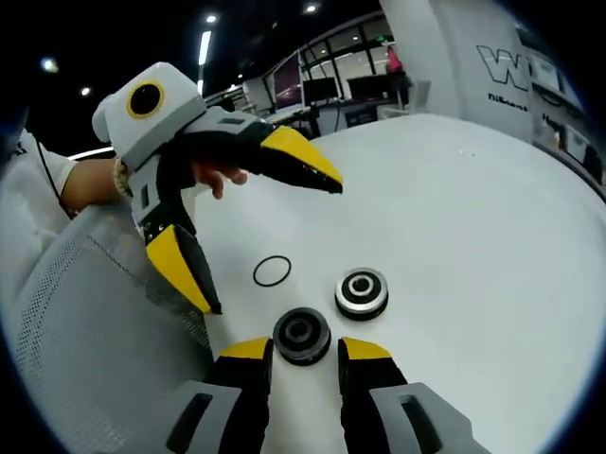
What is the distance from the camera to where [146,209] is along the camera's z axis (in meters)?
0.087

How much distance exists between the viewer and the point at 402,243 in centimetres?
19.5

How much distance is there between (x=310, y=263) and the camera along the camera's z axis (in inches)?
8.24

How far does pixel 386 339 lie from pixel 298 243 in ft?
0.482

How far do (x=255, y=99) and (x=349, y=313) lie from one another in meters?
5.723

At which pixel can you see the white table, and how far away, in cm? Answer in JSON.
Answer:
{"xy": [473, 237], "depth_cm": 16.9}

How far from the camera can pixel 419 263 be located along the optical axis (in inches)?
6.71

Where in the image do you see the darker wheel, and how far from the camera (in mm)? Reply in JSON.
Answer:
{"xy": [301, 335], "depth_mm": 130}

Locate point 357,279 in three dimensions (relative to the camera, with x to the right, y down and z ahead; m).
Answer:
(0.041, 0.032, 0.154)

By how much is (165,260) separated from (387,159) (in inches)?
16.27

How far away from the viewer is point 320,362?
12.9cm

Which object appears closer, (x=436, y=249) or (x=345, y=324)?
(x=345, y=324)

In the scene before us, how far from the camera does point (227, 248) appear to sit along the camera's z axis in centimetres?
27.0

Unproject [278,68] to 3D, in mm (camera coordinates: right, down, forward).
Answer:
(-119, -759, 644)

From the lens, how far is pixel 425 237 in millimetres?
192

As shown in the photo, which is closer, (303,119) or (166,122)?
(166,122)

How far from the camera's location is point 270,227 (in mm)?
279

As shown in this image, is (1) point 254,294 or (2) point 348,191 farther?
(2) point 348,191

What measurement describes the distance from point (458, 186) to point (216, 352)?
38.9 centimetres
